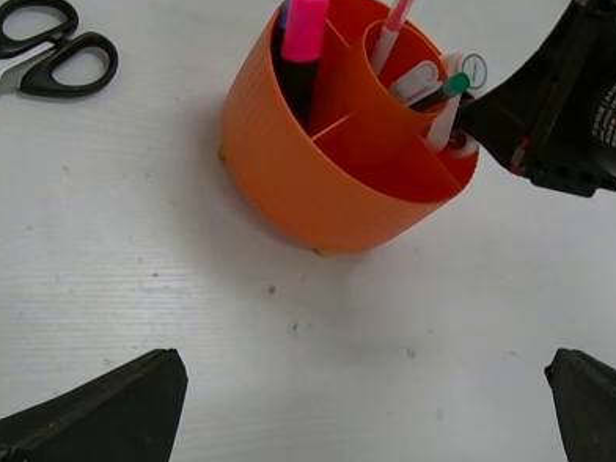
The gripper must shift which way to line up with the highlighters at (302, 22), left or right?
Left
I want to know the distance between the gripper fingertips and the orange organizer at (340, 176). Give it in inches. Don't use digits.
Seven inches
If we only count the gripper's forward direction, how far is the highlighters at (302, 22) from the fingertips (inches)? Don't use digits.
Nine inches
